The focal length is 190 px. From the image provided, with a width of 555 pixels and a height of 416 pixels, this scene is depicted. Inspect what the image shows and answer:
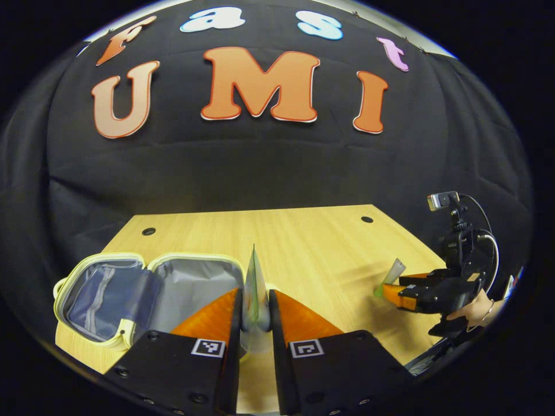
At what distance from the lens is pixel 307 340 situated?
69 mm

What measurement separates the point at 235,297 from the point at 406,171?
1.038 m

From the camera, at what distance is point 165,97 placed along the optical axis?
1.327 feet

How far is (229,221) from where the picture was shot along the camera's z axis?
691 millimetres

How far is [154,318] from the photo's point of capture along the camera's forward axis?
0.247 meters

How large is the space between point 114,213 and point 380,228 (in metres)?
1.168

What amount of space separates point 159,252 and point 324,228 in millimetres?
582

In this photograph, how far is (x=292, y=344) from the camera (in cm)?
6.2

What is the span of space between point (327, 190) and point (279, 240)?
1.117ft

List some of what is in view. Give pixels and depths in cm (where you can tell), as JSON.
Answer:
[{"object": "flat-crimped tube", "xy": [255, 289]}, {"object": "suitcase", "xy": [150, 286], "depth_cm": 28.9}, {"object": "table", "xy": [303, 242], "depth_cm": 58.2}]

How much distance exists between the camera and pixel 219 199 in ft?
2.278

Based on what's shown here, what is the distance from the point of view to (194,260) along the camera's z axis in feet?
1.289

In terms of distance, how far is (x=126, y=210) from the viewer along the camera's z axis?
61.3 cm

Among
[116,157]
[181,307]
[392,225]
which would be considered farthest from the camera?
[392,225]

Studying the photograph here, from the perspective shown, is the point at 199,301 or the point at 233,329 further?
the point at 199,301

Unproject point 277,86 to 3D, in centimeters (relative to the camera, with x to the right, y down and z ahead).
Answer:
(1.3, -43.3, 46.7)

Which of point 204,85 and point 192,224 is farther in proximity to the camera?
point 192,224

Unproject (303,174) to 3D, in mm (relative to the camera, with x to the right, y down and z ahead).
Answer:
(101, -148, 700)
